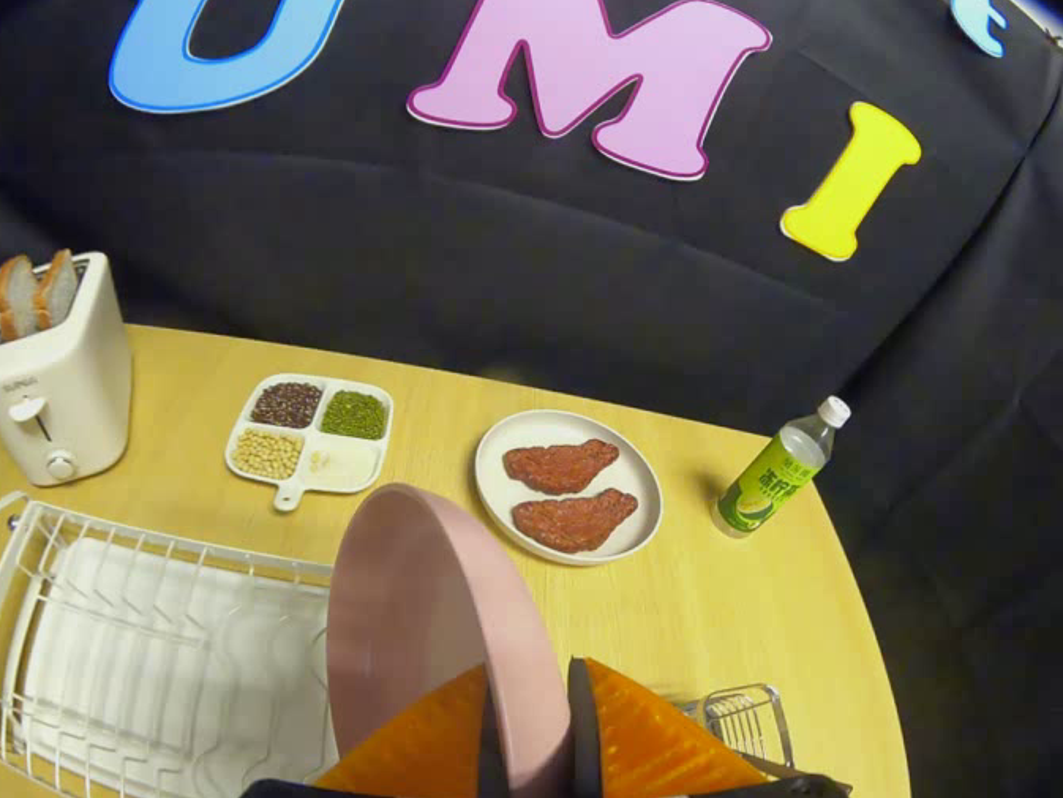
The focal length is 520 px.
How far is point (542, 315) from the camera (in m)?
0.662
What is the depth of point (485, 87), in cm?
40.3
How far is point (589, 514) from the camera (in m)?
0.507
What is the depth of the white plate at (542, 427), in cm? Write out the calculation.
Real span ~ 20.4 cm
Edge pixels: (476, 458), (658, 519)
Apparent span = sqrt((658 - 476)**2 + (519 - 458)**2) = 192 px
Depth = focal length * real span / apparent span = 520 * 20.4 / 192 = 55.2 cm
